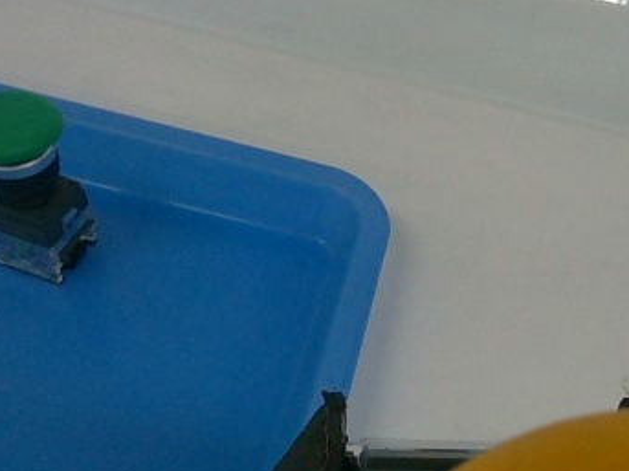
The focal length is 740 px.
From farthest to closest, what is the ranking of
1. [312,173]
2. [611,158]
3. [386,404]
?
[611,158] > [312,173] > [386,404]

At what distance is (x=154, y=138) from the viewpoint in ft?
1.163

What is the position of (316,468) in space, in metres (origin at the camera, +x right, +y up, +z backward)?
(0.000, -0.027, -0.085)

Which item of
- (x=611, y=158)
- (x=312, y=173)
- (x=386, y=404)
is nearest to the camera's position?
(x=386, y=404)

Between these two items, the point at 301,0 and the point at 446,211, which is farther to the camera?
the point at 301,0

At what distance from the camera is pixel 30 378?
0.974ft

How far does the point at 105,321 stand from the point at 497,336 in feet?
0.563

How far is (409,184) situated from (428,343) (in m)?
0.107

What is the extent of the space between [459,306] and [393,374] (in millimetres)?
52

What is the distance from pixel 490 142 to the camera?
438mm

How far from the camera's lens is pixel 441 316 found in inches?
13.34

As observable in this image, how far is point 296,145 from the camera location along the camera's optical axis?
1.354 feet

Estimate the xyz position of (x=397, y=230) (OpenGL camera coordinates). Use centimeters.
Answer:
(4.2, 0.3, -37.5)

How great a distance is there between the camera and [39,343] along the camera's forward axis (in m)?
0.307

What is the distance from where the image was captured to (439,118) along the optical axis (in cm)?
44.8

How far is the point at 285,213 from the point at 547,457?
29.7cm

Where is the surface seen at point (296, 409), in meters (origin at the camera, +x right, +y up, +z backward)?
(-0.007, -0.069, -0.292)

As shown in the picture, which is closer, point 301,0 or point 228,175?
point 228,175

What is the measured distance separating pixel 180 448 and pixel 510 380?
0.466 feet

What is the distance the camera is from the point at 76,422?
286 mm

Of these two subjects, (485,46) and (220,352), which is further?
(485,46)

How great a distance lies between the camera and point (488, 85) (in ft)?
1.562

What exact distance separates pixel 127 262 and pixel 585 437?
29.5 centimetres
